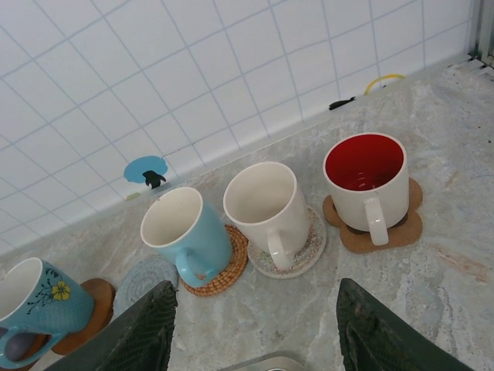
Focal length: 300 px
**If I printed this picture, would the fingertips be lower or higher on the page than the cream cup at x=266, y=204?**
The fingertips are lower in the picture.

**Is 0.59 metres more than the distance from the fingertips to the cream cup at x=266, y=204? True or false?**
true

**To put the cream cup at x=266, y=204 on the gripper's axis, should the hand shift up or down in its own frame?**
To aim directly at the cream cup at x=266, y=204, the end effector must shift, in its own frame, down.

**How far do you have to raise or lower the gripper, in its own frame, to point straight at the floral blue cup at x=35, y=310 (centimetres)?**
Shift 21.4 centimetres down.

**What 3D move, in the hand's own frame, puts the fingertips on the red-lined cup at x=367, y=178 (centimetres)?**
Move 14.1 centimetres to the right, 8.3 centimetres down and 27.5 centimetres forward.

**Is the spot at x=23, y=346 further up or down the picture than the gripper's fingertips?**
In the picture, the spot at x=23, y=346 appears further down.

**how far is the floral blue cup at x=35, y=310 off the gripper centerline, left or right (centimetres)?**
I'd say 25.9 centimetres to the left.

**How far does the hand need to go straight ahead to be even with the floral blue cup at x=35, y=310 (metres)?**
Roughly 0.180 metres ahead of the tips.

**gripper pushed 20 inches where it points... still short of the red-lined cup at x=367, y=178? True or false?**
false

